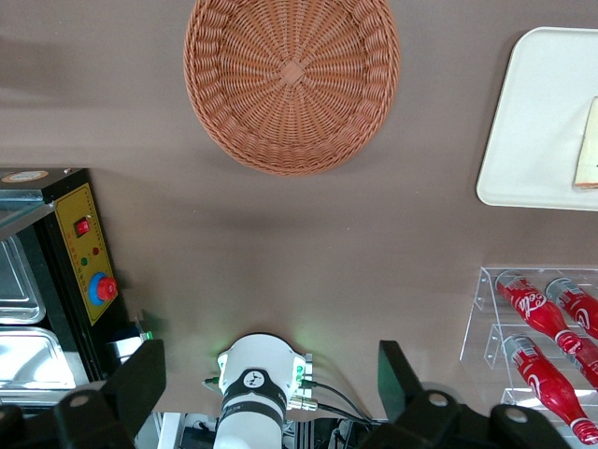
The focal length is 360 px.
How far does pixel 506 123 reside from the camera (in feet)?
1.847

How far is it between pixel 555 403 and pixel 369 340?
0.327m

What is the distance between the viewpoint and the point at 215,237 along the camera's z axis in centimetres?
66.8

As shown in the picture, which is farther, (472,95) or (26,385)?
(26,385)

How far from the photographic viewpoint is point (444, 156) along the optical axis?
1.938ft

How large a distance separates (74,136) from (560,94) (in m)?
0.768

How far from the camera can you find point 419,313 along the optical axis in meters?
0.728

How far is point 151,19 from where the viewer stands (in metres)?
0.519

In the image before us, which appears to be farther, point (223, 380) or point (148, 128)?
point (223, 380)

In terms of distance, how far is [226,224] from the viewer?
25.81 inches

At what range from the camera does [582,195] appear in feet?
1.997

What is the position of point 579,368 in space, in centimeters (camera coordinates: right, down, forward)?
(41.5, 20.6, 53.8)

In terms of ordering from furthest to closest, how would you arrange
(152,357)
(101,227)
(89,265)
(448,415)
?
(101,227) > (89,265) > (152,357) > (448,415)

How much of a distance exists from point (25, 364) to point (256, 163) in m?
0.571

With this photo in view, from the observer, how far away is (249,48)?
0.520m

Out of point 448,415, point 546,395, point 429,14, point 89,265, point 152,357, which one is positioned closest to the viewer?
point 448,415

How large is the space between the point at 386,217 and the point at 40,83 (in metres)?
0.598

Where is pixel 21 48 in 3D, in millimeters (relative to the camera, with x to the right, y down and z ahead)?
(-418, -271, 541)

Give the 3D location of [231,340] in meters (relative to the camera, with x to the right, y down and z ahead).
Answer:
(-0.150, 0.238, 0.773)

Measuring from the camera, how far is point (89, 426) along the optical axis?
93 mm

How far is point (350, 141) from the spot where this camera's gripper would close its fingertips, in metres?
0.431

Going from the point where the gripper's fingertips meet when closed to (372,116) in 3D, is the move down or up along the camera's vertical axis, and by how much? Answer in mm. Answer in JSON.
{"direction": "up", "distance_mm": 217}

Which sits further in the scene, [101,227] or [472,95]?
[101,227]

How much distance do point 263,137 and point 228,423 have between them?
18.23 inches

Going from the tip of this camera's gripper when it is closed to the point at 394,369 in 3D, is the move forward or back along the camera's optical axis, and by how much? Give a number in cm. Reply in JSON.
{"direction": "back", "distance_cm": 4.1}

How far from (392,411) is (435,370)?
761 mm

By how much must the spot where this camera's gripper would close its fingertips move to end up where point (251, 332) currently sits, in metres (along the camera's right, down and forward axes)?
(-0.093, 0.165, 0.601)
